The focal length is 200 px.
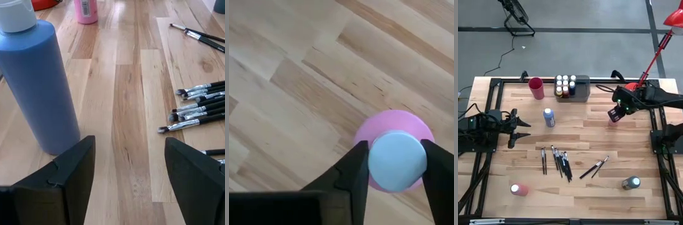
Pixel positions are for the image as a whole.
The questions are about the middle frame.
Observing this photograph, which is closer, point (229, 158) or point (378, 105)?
point (378, 105)

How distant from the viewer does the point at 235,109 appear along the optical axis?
0.291 meters

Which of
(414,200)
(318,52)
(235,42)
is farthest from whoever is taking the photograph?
(235,42)

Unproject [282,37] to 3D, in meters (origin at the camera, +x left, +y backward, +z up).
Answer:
(0.075, -0.282, 0.099)

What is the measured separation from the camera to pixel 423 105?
24.0 cm

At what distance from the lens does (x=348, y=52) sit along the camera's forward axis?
0.263 m

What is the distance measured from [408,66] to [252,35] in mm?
208

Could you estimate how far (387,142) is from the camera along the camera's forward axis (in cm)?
8.9

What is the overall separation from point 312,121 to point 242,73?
0.373ft

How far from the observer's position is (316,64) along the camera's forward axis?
0.888ft

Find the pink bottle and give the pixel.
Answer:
[393, 126]

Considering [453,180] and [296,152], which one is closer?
[453,180]

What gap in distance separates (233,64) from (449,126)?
29.2cm

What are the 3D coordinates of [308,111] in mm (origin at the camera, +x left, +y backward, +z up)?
(41, -271, 1)

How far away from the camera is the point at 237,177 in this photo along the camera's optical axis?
0.942ft

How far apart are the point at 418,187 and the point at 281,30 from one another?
269 mm

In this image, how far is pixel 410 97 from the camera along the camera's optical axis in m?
0.244

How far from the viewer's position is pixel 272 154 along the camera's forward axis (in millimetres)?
278
